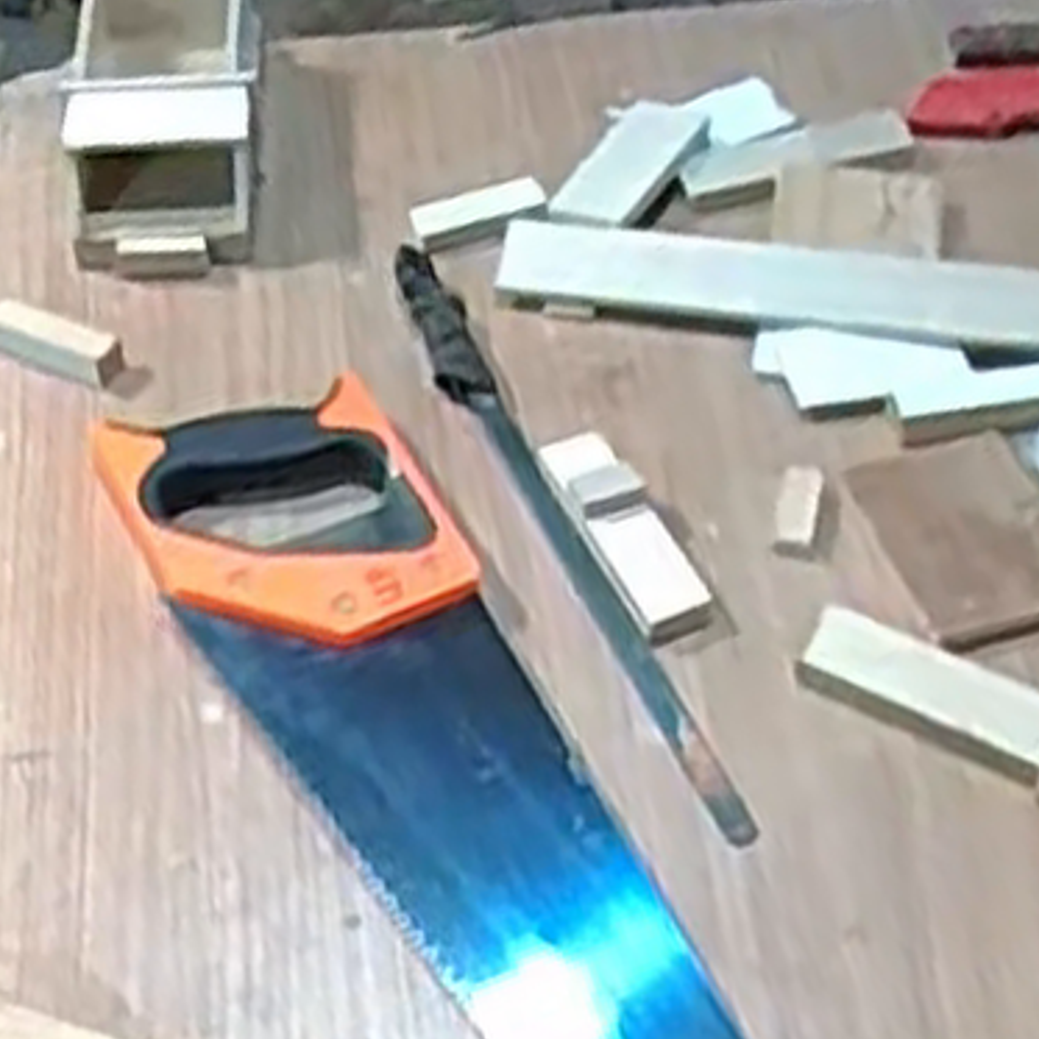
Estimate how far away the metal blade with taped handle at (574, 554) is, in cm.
80.1
